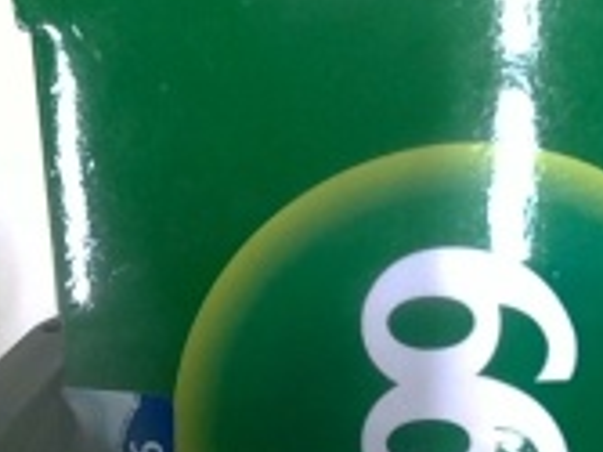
Operator: Depth reading at the point at column 370, row 327?
Robot: about 7.2 centimetres
Operator: Could you estimate how far the point at column 525, row 56 is from the camera?
Robot: about 6.9 centimetres
Operator: How far does the camera sit from the point at column 597, row 244?
Robot: about 7.0 centimetres
